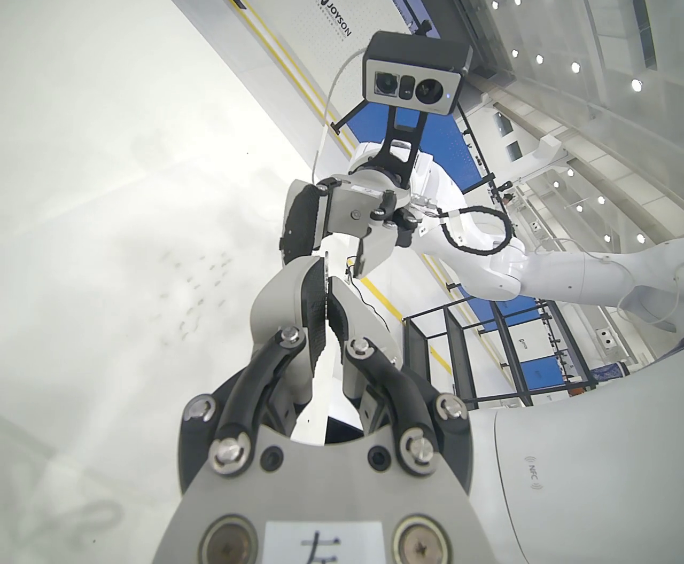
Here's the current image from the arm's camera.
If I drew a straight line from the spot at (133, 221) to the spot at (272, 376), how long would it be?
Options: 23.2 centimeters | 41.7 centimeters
23.2 centimeters
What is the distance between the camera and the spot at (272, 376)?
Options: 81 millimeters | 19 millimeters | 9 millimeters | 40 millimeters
81 millimeters
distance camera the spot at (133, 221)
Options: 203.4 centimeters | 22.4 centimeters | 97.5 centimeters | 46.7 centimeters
22.4 centimeters
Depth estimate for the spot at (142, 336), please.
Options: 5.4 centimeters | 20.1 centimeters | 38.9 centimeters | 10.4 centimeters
20.1 centimeters
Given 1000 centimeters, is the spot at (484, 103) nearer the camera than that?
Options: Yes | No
Yes
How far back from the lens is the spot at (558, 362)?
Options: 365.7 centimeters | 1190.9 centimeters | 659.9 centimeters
365.7 centimeters
